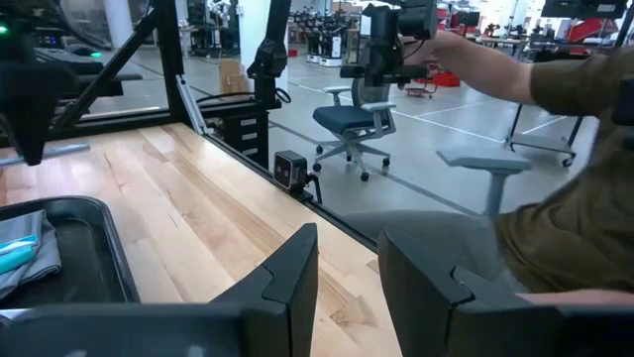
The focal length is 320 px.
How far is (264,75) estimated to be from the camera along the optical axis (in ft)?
2.725

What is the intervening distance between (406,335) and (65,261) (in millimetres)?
375

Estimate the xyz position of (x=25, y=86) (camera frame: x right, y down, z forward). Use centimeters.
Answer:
(-25.9, -8.3, 27.9)

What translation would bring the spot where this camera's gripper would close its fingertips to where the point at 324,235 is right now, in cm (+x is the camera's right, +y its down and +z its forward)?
(-0.5, 4.7, 28.5)

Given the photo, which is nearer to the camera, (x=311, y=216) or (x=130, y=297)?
(x=130, y=297)

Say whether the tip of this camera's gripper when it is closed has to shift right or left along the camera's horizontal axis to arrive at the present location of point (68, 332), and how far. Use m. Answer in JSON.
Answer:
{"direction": "left", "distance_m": 0.038}

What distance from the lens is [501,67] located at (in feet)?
1.808

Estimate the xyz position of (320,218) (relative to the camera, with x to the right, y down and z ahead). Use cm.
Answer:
(0.1, 4.9, 42.7)

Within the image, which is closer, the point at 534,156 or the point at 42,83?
the point at 42,83

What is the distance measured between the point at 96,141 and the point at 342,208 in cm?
129.7

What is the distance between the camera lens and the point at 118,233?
37.1cm

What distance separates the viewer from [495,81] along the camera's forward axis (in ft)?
1.837

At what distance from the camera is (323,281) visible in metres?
0.326

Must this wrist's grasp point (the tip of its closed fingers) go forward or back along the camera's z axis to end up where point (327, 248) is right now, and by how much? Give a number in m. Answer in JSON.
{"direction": "forward", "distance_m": 0.264}

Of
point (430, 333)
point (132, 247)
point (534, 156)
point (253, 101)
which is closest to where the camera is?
point (430, 333)

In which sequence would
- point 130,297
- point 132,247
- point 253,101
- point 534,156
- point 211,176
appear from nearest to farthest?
point 130,297, point 132,247, point 211,176, point 253,101, point 534,156

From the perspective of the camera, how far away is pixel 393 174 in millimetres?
2164

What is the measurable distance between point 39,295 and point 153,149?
352 millimetres

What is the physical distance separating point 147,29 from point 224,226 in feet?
1.406

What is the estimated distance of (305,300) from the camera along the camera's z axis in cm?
7.5

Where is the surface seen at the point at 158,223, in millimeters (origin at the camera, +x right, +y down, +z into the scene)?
(-198, 52, 394)

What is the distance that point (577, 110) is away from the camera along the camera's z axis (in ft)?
1.664

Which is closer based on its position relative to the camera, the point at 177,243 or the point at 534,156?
the point at 177,243

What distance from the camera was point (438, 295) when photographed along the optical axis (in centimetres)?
6.3

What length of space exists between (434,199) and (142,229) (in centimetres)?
174.9

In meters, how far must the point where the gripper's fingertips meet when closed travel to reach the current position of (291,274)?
0.043

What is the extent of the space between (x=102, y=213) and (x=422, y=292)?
40.3 centimetres
